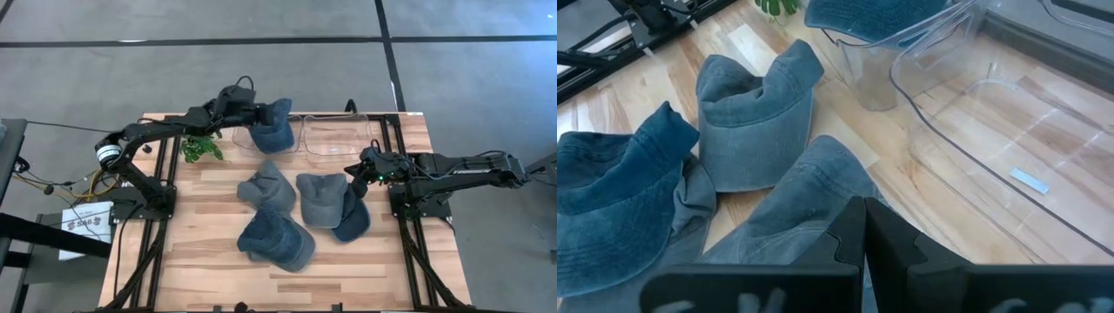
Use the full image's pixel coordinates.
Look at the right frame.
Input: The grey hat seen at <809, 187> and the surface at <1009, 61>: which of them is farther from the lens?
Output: The surface at <1009, 61>
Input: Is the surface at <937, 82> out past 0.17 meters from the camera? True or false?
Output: True
